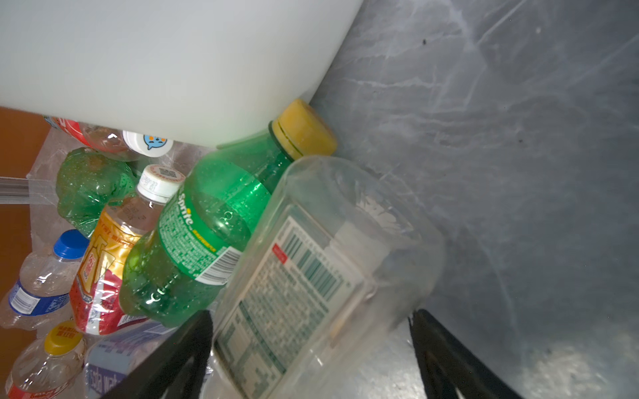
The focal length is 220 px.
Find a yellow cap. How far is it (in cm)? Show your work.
Pixel: (63, 338)
Endpoints: (53, 327), (69, 351)
Size in pixels = sqrt((69 - 53)^2 + (351 - 327)^2) = 29 px
True size: about 3.1 cm
Distance from the camera = focal length * true size / size in pixels = 220 * 3.1 / 29 = 23.5 cm
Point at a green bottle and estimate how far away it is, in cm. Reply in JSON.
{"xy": [96, 179], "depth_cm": 19.3}
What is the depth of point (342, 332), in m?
0.063
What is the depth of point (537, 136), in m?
0.093
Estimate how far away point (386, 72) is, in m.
0.125
